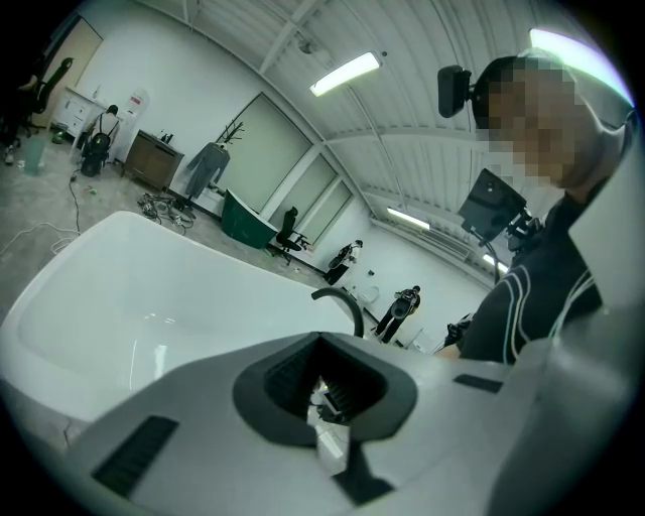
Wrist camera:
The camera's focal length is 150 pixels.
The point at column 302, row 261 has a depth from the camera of 4.24 meters.
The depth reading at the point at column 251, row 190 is 2.80 meters.
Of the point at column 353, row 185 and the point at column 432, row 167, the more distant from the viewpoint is the point at column 353, row 185.
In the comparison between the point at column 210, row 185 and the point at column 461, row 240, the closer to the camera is the point at column 210, row 185.
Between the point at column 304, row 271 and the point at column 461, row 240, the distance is 3.73 meters.
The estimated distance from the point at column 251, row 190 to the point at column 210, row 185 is 0.81 meters.
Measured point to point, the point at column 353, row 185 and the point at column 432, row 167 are 2.37 meters apart.
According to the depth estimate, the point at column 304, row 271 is 3.71 meters from the camera.
